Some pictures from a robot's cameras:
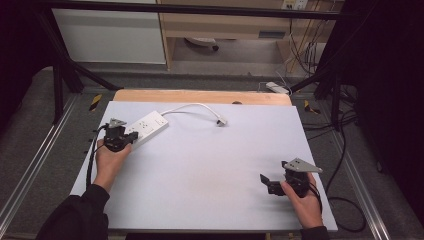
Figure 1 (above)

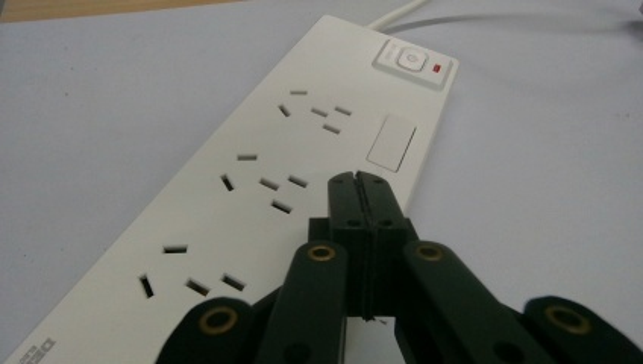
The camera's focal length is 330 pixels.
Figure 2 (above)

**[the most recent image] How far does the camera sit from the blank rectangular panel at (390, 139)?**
6 inches

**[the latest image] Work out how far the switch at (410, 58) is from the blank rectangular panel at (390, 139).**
2 inches

